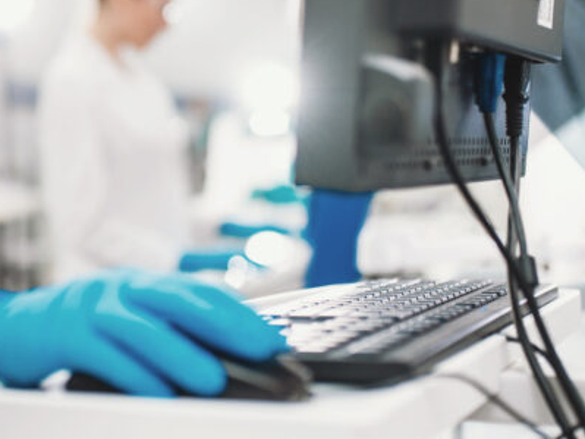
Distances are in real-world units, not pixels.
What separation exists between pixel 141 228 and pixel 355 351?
2680mm

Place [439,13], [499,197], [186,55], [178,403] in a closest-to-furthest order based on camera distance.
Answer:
[178,403] → [439,13] → [499,197] → [186,55]

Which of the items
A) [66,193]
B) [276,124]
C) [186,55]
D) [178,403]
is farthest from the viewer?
[186,55]

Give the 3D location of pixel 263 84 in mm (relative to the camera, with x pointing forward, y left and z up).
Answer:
(5690, 169, 756)

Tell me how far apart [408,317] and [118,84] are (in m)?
2.60

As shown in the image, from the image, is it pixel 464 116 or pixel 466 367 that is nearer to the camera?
pixel 466 367

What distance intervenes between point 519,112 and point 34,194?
8.31 meters

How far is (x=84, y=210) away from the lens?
9.97 feet

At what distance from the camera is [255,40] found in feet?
39.7

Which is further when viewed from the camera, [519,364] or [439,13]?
[519,364]

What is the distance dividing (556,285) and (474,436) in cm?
48

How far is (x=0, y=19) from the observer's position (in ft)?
21.3

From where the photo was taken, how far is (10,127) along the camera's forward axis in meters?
8.97

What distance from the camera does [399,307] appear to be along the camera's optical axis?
805 mm

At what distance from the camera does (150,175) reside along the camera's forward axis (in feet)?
10.7

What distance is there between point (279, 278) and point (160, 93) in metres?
0.96

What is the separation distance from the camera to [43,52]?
395 inches

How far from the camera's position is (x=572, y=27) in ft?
4.48

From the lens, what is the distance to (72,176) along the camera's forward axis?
3.04 metres

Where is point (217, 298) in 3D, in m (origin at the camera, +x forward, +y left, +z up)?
(0.60, 0.04, -0.05)

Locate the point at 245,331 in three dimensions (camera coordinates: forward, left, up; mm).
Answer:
(576, 27, -63)

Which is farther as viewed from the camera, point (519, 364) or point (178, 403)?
point (519, 364)

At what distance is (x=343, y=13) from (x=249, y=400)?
225 mm
